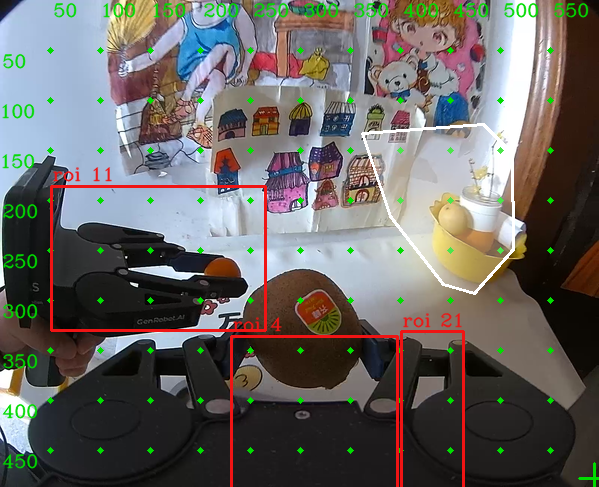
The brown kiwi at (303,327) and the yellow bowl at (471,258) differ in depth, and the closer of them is the brown kiwi.
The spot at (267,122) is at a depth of 38 cm.
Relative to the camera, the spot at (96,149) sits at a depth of 34 cm.
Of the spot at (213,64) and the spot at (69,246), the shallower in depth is the spot at (69,246).
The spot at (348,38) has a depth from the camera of 32 cm.
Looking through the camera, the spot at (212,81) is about 33 cm away.
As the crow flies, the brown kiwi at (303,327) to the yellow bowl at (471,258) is 42 cm.
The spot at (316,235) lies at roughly 54 cm from the camera.
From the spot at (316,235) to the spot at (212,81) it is 34 cm.
